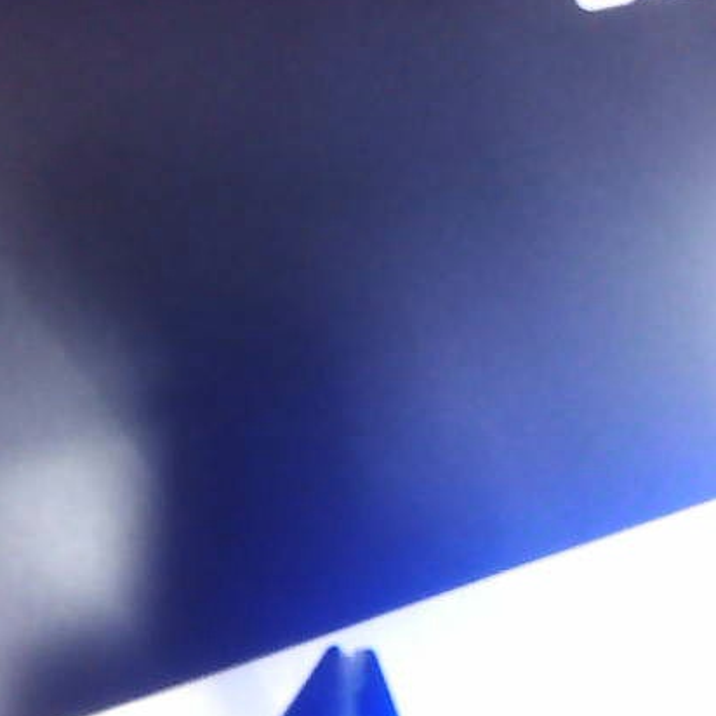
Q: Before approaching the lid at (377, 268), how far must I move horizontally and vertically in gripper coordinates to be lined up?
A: 0.3 cm right / 4.2 cm up
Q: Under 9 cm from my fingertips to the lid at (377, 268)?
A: yes
